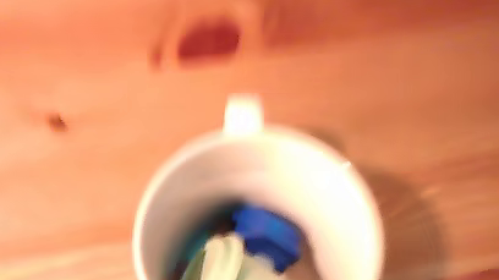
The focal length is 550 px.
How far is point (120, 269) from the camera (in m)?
0.256
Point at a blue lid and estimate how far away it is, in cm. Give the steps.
Position in the image: (270, 236)
Edge pixels: (233, 213), (299, 257)
Size in pixels = sqrt((299 - 233)**2 + (257 - 213)**2) = 79 px
Actual size ~ 3.4 cm
Depth = focal length * actual size / size in pixels = 550 * 3.4 / 79 = 23.7 cm
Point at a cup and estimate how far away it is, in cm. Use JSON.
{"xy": [279, 169], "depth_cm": 21.3}
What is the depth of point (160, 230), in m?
0.203
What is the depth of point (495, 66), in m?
0.319
